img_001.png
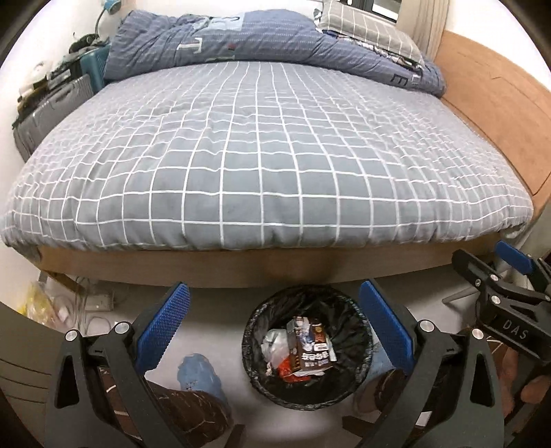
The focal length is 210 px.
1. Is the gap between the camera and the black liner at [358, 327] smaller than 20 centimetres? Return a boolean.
false
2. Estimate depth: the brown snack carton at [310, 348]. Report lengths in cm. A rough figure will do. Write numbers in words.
forty-six centimetres
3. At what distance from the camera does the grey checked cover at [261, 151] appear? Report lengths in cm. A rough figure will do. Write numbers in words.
twenty-nine centimetres
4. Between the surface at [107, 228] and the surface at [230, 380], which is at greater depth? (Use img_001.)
the surface at [230, 380]
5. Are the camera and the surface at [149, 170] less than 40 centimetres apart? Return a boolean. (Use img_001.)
true
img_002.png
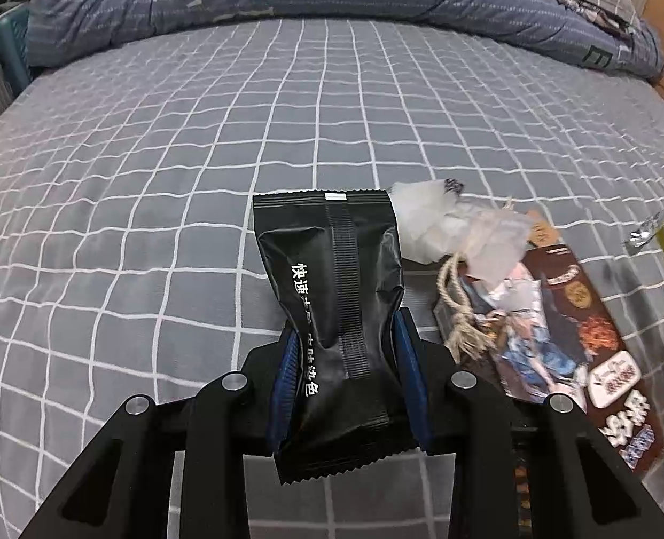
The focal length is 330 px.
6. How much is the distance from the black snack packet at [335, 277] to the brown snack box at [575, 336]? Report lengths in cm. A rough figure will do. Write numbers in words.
thirteen centimetres
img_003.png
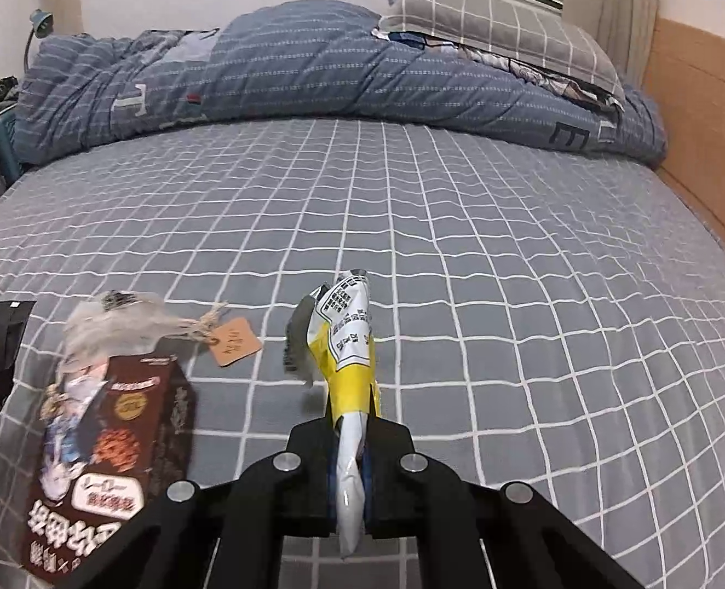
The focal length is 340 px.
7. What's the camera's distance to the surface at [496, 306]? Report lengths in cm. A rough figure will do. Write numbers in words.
twenty-eight centimetres
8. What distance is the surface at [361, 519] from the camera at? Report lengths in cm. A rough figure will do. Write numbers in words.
six centimetres
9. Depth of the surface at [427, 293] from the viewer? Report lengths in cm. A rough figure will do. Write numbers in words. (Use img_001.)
seventy centimetres
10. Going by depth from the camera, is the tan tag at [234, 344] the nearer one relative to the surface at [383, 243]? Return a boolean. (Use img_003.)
true
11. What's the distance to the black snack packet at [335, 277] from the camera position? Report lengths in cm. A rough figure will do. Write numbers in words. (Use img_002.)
twelve centimetres
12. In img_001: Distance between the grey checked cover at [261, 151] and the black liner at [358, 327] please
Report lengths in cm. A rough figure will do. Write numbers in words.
forty-two centimetres
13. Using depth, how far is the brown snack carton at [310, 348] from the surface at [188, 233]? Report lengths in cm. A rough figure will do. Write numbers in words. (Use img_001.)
forty-two centimetres
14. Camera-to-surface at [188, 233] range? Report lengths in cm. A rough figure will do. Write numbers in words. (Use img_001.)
twenty-five centimetres
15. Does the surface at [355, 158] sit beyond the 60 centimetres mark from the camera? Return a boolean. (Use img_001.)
false
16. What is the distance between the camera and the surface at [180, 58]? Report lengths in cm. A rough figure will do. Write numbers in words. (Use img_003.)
fifty-eight centimetres
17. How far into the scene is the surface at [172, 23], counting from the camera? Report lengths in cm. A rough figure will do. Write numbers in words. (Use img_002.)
fifty-four centimetres
